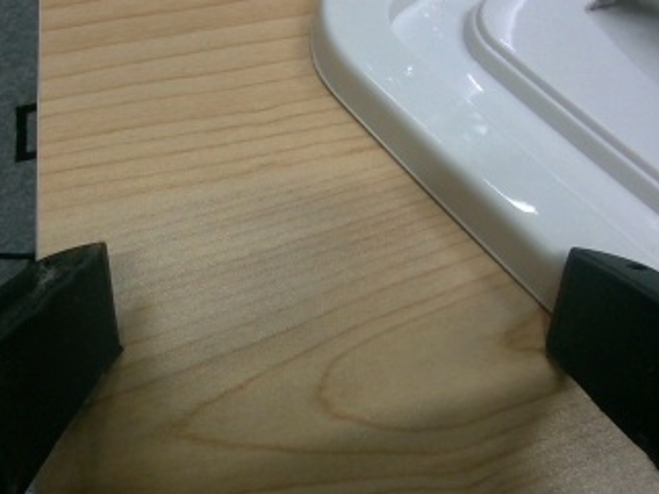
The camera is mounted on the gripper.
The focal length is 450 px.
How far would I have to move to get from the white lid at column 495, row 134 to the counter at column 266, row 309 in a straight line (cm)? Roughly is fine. Roughly 7 centimetres.
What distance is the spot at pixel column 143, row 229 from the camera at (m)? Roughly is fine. Approximately 0.11 metres.
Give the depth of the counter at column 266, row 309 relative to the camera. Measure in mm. It's about 101 millimetres away.
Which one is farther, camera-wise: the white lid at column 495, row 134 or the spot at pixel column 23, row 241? Probably the spot at pixel column 23, row 241.
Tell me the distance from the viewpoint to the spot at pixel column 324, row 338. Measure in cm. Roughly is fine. It's about 10 centimetres away.
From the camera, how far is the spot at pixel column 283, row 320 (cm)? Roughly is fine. 10 centimetres.
